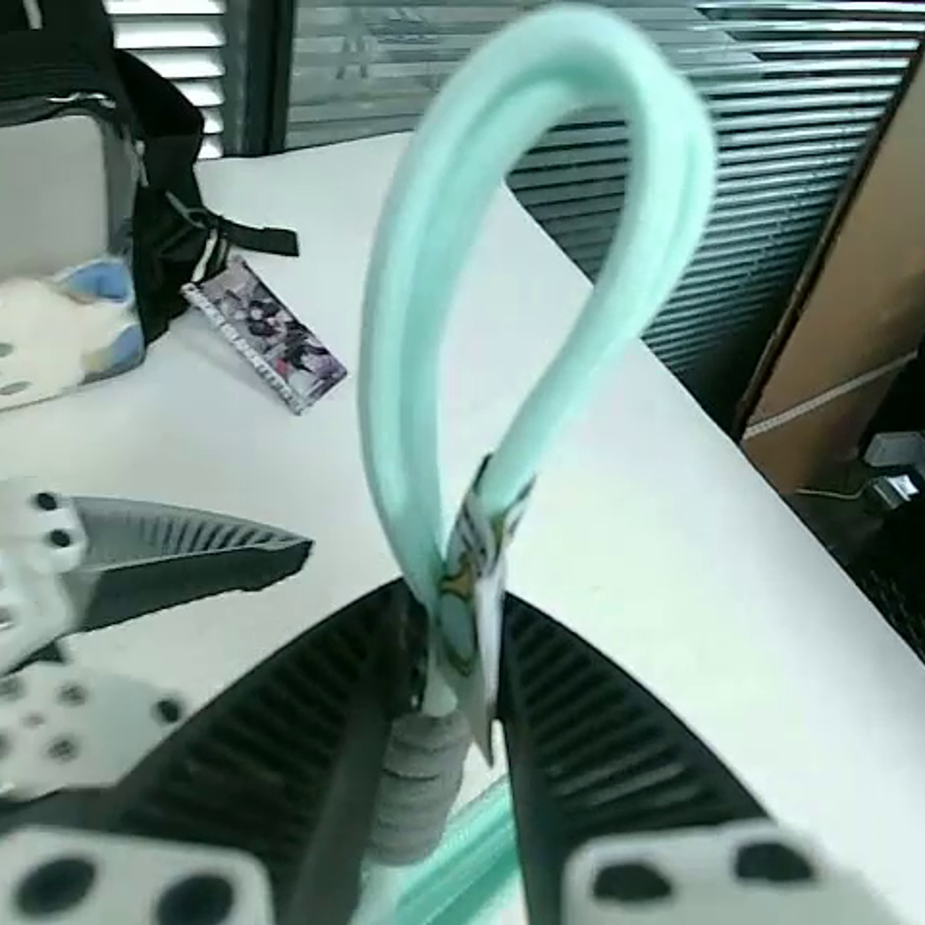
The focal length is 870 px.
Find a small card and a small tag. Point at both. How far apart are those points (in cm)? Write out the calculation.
Small card: at (249, 317), depth ≈ 52.2 cm
Small tag: at (473, 582), depth ≈ 11.9 cm
Gap in the image plane ≈ 17.5 cm
Depth gap = 52.2 - 11.9 = 40.3 cm
Straight-line distance = √(gap in the image plane² + depth gap²) = √(17.5² + 40.3²) = 43.9 cm
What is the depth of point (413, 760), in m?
0.136
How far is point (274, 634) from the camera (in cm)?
42.7
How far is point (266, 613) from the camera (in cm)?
43.2
